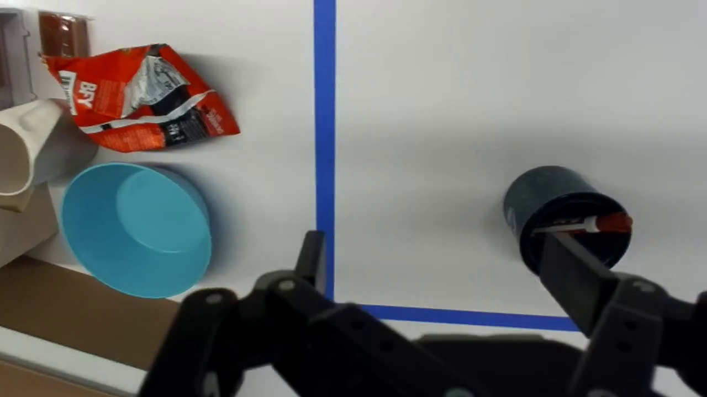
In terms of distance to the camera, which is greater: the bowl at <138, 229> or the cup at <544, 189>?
The bowl, I'd say.
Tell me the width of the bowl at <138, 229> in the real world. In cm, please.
roughly 18 cm
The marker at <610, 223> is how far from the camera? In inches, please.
15 in from the camera.
